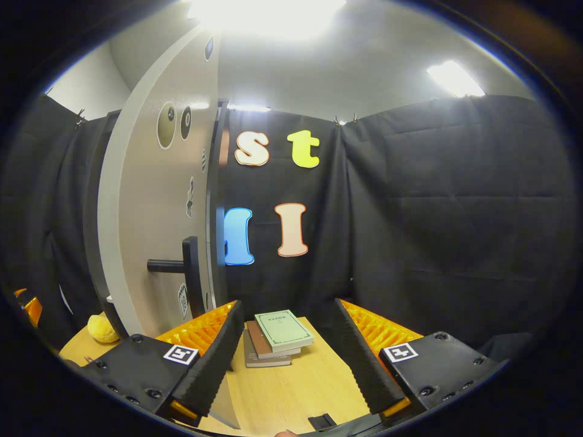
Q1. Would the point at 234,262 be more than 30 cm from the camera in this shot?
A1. yes

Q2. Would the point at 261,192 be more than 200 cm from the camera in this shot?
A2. no

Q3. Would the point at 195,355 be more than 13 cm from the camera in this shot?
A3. no

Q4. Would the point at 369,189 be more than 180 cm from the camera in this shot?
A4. no

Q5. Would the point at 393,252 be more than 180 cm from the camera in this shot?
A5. no

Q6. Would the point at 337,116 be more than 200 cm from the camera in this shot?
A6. no

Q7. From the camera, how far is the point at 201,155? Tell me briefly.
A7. It's 31.0 cm away.

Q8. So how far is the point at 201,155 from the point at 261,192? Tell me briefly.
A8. My estimate is 56.3 cm.

